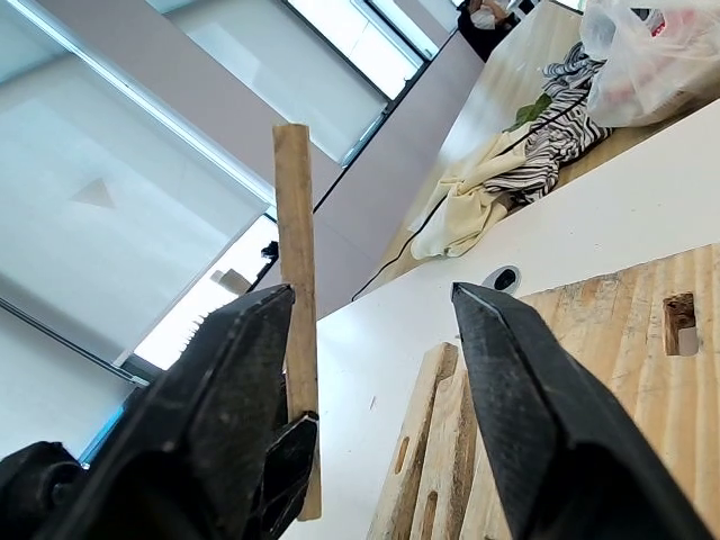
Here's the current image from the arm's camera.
**Who is nearer to the camera, the surface at (415,466) or the surface at (631,126)? Reply in plain English.**
Out of the surface at (415,466) and the surface at (631,126), closest to the camera is the surface at (415,466).

**How far does the camera sit from the surface at (645,329)? Reply in plain English.**
From the lens, the surface at (645,329) is about 7.2in away.

**Which of the surface at (522,286) and the surface at (250,304) is at the front, depth-wise? Reply in plain English.**
Out of the surface at (522,286) and the surface at (250,304), closest to the camera is the surface at (250,304).

**Camera-to-surface at (659,327) range? Reply in plain English.**
The surface at (659,327) appears at a camera distance of 7.0in.

**Is the surface at (489,243) more than 8in from where the picture was taken? (yes/no)**
Yes.

**How long would a straight line from the surface at (631,126) to the surface at (415,466) be? Reply in plain English.**
distance from the surface at (631,126) to the surface at (415,466) is roughly 16.0in

